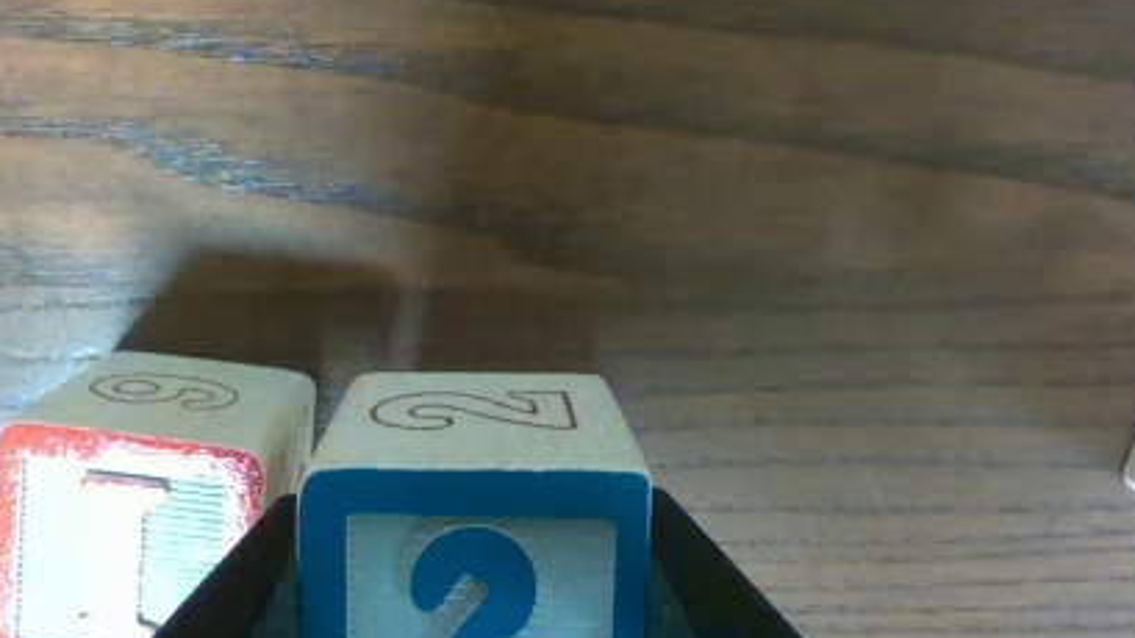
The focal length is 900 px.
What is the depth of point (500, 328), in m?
0.124
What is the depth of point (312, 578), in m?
0.076
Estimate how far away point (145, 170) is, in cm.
12.2
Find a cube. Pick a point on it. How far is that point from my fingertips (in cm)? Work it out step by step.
Where the fingertips would meet: at (455, 564), depth ≈ 9.5 cm
Cube: at (475, 497), depth ≈ 7.6 cm
Ahead = object depth - fingertip depth = 7.6 - 9.5 = -1.9 cm
Right of the fingertips ≈ 0.2 cm
Down from the fingertips ≈ -1.3 cm
Straight-line distance = √(ahead² + right² + down²) = √((-1.9)² + 0.2² + (-1.3)²) = 2.3 cm
